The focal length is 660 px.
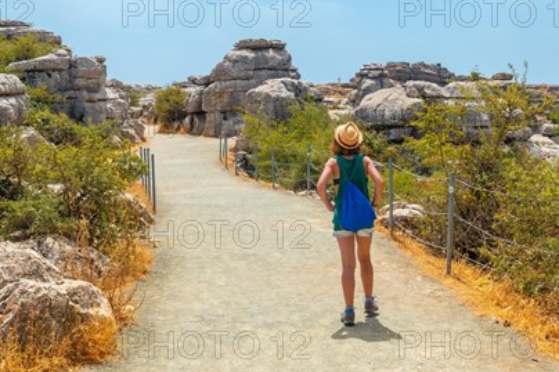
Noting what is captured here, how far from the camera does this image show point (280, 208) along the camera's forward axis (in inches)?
611

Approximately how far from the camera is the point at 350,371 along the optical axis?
19.7 ft

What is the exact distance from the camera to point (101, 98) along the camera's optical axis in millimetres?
35424

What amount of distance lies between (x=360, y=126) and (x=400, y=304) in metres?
17.0

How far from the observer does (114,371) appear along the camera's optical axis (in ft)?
19.8

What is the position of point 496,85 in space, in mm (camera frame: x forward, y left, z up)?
(12008, -3889, 1819)

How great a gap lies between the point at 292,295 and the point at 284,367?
8.31ft

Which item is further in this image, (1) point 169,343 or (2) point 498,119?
(2) point 498,119

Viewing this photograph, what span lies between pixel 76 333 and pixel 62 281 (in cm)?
94

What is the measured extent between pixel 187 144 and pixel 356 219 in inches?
1121

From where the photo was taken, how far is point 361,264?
7.49 meters

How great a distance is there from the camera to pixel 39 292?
19.9 ft

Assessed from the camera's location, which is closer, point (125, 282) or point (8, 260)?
point (8, 260)

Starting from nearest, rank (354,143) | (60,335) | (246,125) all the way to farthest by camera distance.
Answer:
(60,335) → (354,143) → (246,125)

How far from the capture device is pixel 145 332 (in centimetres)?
721

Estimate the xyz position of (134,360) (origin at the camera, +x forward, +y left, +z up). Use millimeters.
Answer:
(6331, 1376, -1656)

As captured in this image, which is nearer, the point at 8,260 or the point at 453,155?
the point at 8,260

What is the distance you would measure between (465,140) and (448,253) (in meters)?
3.67

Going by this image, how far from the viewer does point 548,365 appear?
627 centimetres

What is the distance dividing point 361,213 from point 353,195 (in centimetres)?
21

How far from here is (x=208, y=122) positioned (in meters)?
39.7

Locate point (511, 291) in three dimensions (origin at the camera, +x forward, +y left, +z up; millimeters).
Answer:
(8341, -2855, -1294)

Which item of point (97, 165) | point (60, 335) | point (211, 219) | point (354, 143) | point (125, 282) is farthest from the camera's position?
point (211, 219)
